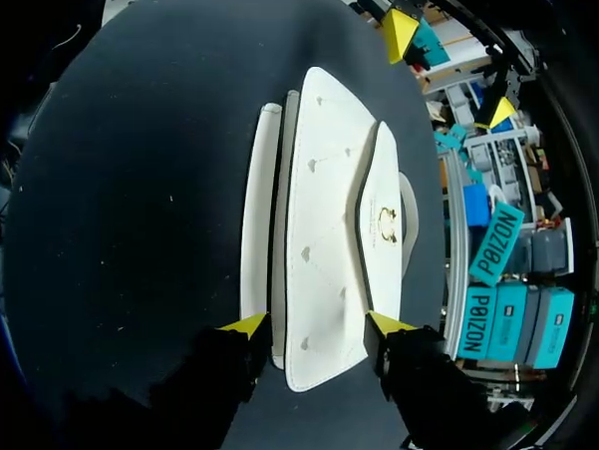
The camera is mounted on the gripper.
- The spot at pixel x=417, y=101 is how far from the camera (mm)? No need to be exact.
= 435
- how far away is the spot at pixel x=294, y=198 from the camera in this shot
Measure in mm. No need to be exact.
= 101
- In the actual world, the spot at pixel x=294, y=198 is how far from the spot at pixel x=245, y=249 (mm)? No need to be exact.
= 60
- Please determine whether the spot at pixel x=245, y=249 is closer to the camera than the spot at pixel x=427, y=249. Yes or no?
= yes
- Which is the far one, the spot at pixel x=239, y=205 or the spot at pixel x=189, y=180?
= spot at pixel x=239, y=205
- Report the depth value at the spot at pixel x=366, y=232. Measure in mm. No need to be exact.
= 127
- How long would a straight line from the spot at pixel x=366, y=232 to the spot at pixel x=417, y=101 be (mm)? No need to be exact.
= 537
